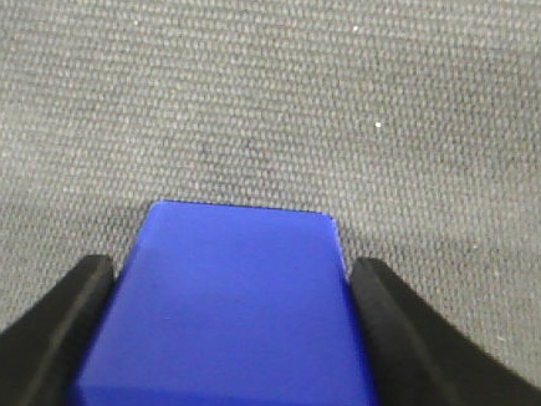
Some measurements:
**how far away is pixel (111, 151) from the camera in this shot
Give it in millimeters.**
Around 165 millimeters

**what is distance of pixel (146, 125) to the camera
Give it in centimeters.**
Around 16.3 centimeters

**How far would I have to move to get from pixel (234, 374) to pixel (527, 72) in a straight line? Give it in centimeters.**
Around 11.3 centimeters

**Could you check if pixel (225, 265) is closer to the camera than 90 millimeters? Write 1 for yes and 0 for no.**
0

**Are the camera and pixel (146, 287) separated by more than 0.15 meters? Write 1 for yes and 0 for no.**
0

